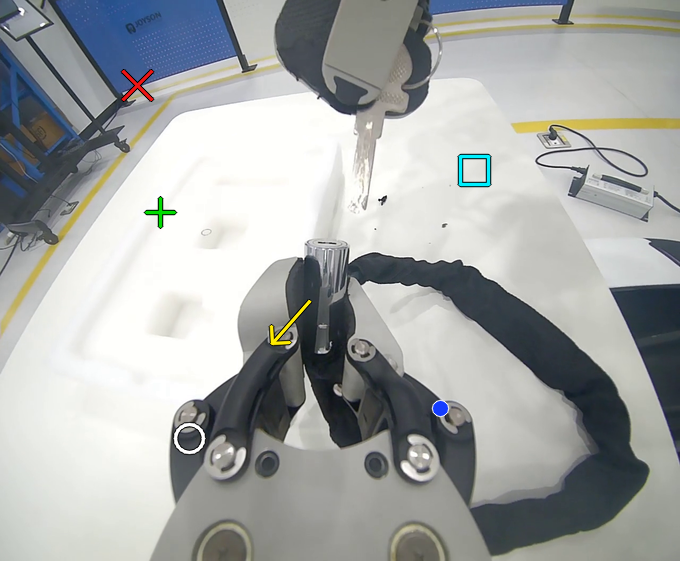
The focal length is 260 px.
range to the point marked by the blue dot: 0.07 meters
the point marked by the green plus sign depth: 0.28 meters
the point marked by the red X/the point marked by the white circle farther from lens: the point marked by the red X
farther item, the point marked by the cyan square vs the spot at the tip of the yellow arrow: the point marked by the cyan square
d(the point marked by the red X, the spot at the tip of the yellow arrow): 3.97 meters
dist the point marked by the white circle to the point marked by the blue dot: 0.07 meters
